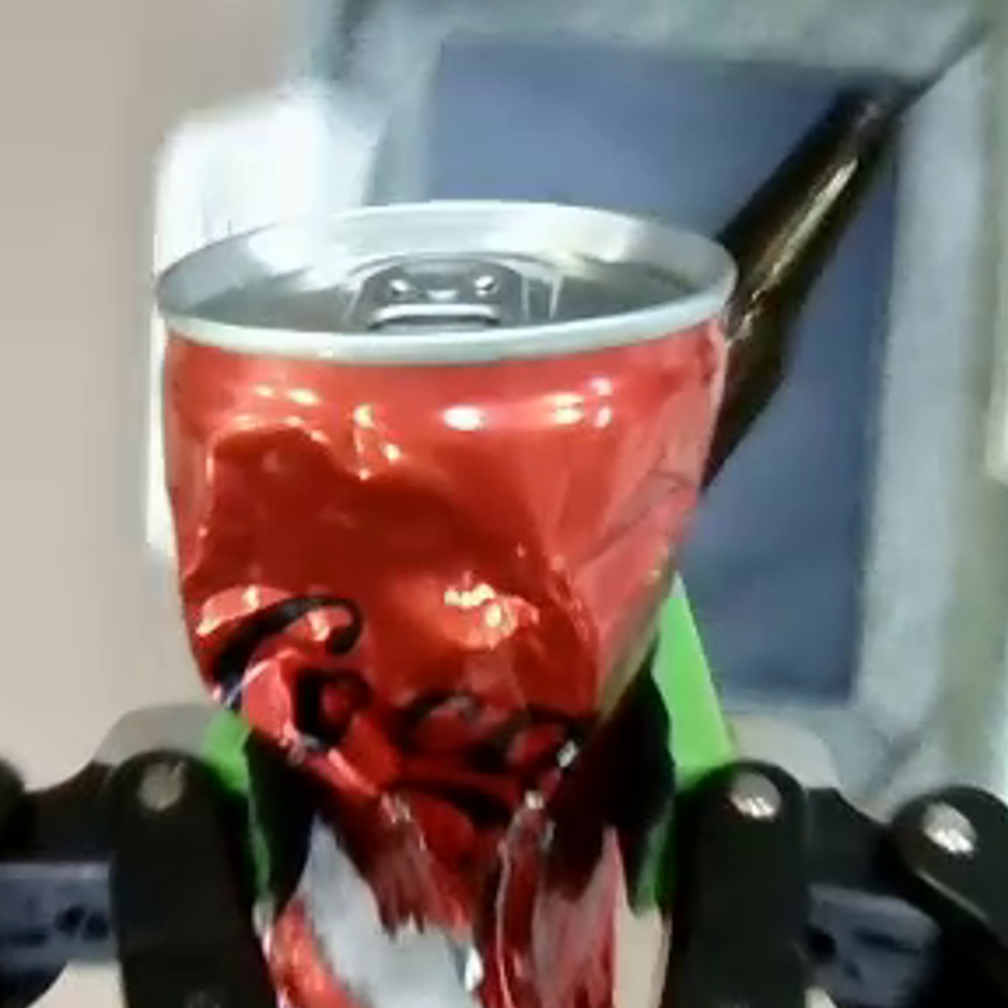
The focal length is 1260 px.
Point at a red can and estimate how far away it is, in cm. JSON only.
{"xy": [439, 407], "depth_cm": 10.9}
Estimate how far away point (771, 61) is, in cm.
43.5
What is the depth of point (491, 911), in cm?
12.1
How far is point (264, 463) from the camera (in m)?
0.12
